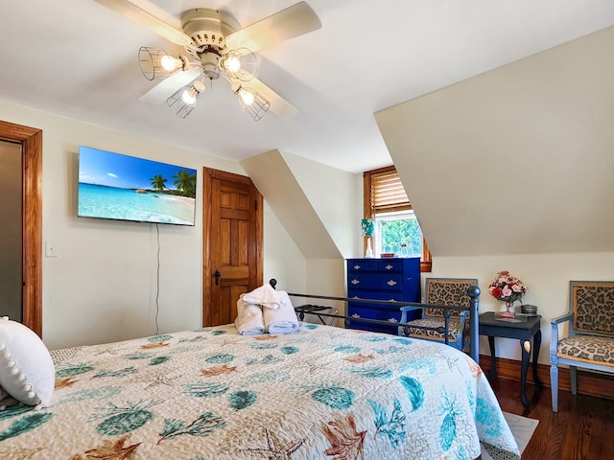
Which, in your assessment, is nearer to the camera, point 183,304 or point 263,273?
point 183,304

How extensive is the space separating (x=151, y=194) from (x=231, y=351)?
192 centimetres

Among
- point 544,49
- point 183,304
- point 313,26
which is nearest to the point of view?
point 313,26

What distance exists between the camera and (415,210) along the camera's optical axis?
333cm

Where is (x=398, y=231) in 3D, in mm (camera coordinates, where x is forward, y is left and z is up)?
(4285, -1163, -18)

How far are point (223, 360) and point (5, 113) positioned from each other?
98.3 inches

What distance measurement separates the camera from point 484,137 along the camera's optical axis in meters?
2.50

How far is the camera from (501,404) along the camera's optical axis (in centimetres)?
262

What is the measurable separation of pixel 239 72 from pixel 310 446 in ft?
5.61

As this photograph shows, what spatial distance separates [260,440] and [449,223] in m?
2.90

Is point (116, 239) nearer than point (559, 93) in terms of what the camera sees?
No

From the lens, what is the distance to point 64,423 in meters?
0.94

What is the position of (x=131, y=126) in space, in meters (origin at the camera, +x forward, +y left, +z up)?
(2.94, 1.52, 0.91)

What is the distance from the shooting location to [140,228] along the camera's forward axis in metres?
3.12

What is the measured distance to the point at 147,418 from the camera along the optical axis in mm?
969

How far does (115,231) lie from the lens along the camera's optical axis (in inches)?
117

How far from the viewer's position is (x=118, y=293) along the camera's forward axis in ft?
9.68

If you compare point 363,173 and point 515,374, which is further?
point 363,173

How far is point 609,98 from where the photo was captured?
2.02 meters

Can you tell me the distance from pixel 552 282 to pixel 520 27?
7.48 feet

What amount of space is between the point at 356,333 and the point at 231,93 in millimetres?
1830

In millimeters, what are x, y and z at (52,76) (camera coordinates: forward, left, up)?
(2127, 1605, 970)

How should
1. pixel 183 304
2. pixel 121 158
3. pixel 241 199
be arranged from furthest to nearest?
pixel 241 199 → pixel 183 304 → pixel 121 158
